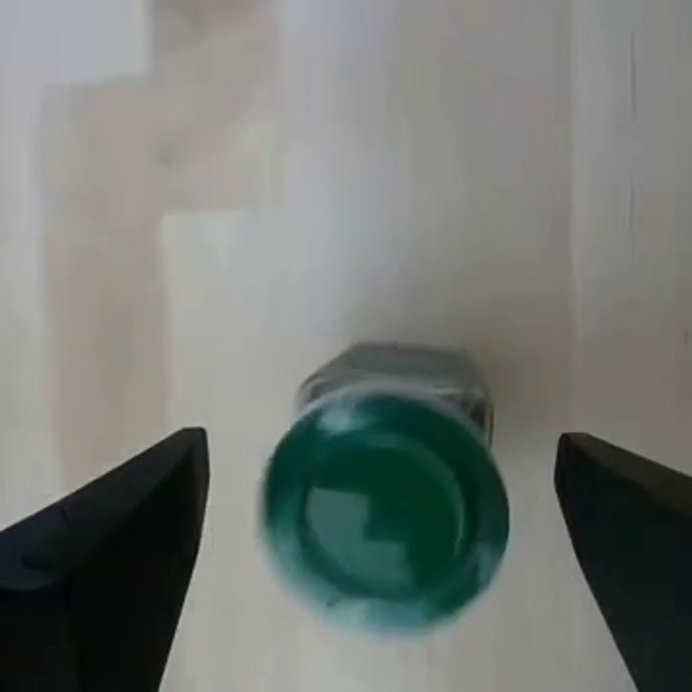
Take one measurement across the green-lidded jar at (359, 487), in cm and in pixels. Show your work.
Real span ≈ 4.2 cm
Endpoints: (264, 487), (502, 487)
Apparent span = 502 - 264 = 238 px
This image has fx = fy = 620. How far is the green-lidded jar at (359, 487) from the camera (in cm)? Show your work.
Distance = focal length · real span / apparent span = 620 · 4.2 / 238 = 10.9 cm
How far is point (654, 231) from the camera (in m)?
0.192
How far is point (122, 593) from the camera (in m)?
0.072
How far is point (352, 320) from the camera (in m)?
0.213
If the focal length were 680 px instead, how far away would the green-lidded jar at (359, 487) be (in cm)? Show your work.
Distance = focal length · real span / apparent span = 680 · 4.2 / 238 = 12.0 cm
